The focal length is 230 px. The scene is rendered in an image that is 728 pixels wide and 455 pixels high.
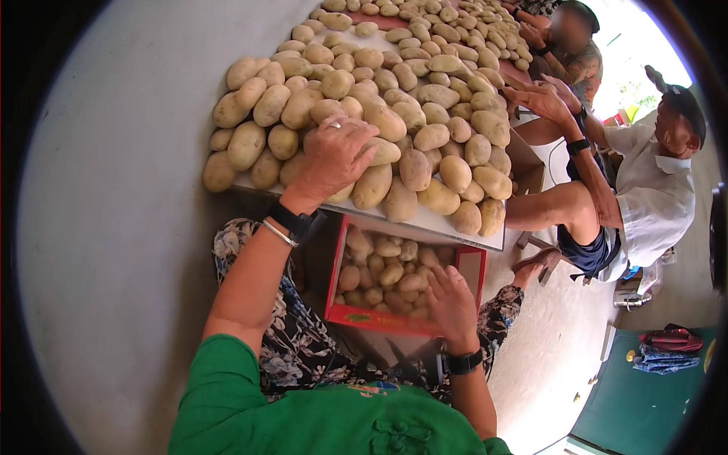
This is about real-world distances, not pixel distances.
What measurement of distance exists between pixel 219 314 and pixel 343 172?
0.23 metres

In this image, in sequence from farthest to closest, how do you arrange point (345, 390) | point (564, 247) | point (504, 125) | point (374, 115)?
point (564, 247), point (504, 125), point (374, 115), point (345, 390)

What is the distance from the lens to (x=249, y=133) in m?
0.30

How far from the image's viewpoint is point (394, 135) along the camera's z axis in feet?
1.09

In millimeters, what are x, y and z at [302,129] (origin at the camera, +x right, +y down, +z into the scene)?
(-109, -179, 328)

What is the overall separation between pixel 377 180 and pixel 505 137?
0.28m

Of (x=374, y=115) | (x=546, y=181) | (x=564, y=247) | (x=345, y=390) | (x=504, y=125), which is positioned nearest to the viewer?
(x=345, y=390)

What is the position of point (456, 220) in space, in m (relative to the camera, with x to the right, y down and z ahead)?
(0.146, -0.039, 0.381)

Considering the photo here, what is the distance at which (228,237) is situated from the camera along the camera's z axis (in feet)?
0.92

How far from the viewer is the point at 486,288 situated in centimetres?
86.4

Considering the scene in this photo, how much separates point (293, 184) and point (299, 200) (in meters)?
0.02

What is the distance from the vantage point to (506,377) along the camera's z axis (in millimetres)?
785

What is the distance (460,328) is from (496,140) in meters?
0.35

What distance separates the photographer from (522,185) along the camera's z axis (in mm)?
779

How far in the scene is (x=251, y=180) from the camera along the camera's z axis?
1.134 feet

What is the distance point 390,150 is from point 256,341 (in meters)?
0.32

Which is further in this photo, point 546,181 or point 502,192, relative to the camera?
point 546,181

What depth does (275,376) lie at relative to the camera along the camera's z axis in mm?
306

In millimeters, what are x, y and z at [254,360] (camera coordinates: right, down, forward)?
(-138, 139, 226)

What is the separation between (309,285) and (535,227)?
68.6 centimetres

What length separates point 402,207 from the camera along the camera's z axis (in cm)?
35.8

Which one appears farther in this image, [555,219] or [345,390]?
[555,219]

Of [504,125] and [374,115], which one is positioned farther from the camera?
[504,125]
